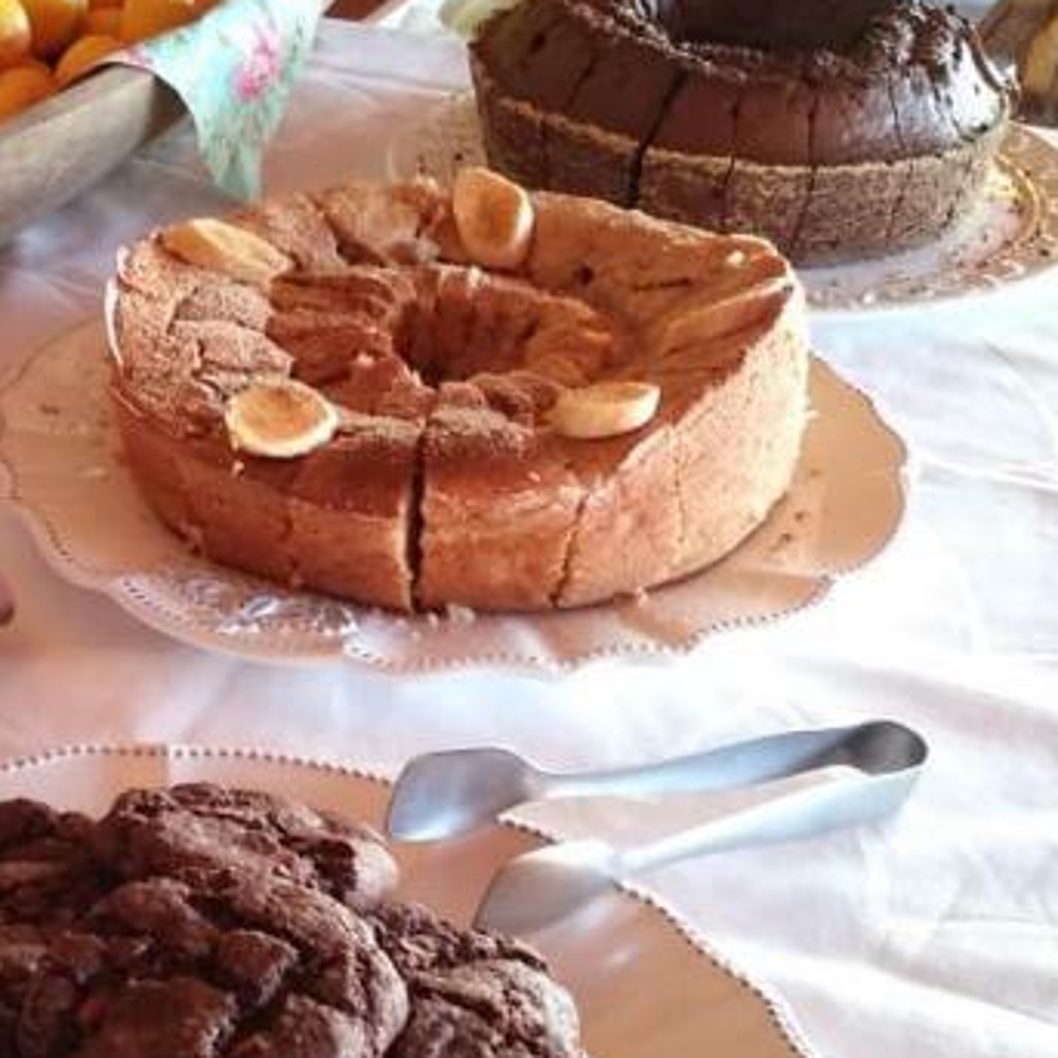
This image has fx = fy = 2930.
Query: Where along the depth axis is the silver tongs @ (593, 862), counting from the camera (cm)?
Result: 83.4 cm.
